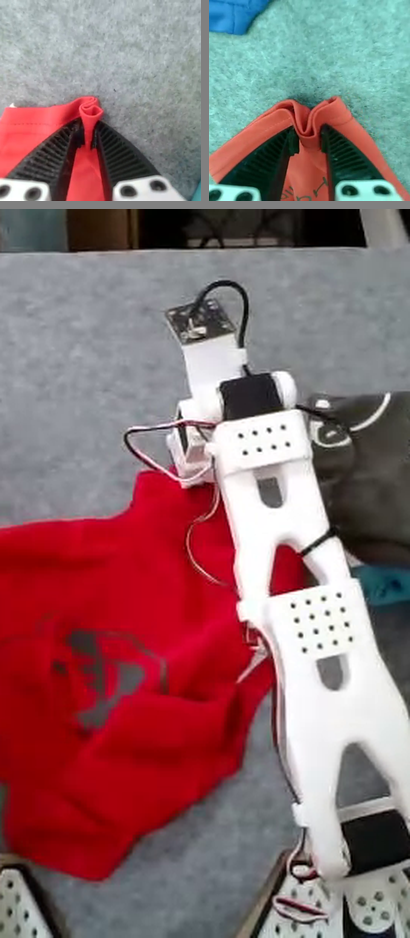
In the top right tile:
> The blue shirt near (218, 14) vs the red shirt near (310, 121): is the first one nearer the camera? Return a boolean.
True
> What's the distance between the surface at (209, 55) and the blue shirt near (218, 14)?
3.2 centimeters.
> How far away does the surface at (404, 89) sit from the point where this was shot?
12.2 centimeters.
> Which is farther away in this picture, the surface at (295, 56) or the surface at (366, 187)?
The surface at (295, 56).
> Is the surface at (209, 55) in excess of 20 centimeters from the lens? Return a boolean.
False
